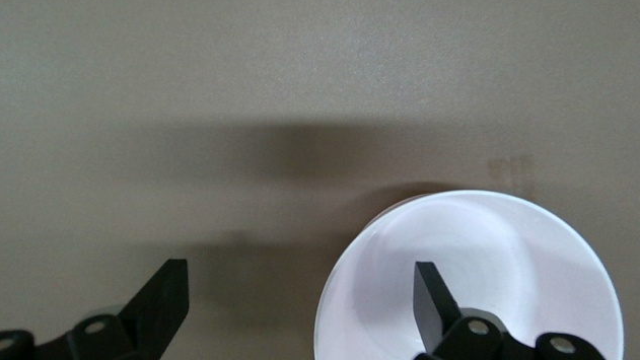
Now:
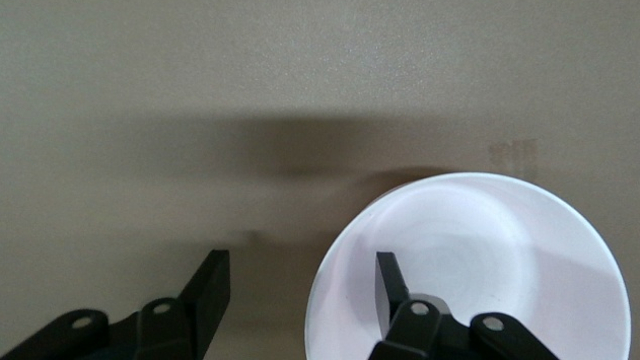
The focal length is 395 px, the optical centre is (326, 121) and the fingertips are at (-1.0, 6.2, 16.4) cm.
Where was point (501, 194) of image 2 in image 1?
[501, 209]
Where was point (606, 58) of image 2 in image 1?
[598, 76]
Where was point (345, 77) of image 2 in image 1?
[348, 85]
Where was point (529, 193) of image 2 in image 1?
[529, 210]
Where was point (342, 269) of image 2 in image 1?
[348, 278]
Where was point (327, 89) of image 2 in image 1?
[331, 99]
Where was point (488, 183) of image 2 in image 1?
[489, 199]
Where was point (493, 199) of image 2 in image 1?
[493, 214]
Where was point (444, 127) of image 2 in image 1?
[445, 143]
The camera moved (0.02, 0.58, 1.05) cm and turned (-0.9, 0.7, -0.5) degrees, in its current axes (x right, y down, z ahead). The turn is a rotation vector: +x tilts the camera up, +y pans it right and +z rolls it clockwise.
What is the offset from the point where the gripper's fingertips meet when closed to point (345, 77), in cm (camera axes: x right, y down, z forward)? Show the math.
Match in image 1: (348, 85)
Lens distortion: small
With the camera's turn undone = (348, 85) rotated by (0.9, -0.7, 0.5) degrees = (344, 79)
Parallax in y = 79 - 77 = 2 px, too small to triangulate
Estimated depth ~ 18.4 cm
Right of the camera = (x - centre x) * depth / focal length = (345 - 326) * 18.4 / 395 = 0.9 cm
Down from the camera = (y - centre y) * depth / focal length = (77 - 121) * 18.4 / 395 = -2.0 cm
Offset = (right, down, depth) - fingertips = (0.9, -2.0, 18.4) - (-1.0, 6.2, 16.4) = (1.9, -8.2, 2.0) cm
Is that point where the fingertips would close? no
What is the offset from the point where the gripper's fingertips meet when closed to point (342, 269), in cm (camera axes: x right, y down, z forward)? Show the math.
Match in image 1: (348, 278)
Lens distortion: small
With the camera's turn undone = (348, 278) rotated by (0.9, -0.7, 0.5) degrees = (342, 271)
Parallax in y = 271 - 269 = 2 px, too small to triangulate
Estimated depth ~ 18.3 cm
Right of the camera = (x - centre x) * depth / focal length = (342 - 326) * 18.3 / 395 = 0.7 cm
Down from the camera = (y - centre y) * depth / focal length = (269 - 121) * 18.3 / 395 = 6.9 cm
Offset = (right, down, depth) - fingertips = (0.7, 6.9, 18.3) - (-1.0, 6.2, 16.4) = (1.7, 0.7, 1.9) cm
Is that point where the fingertips would close? no
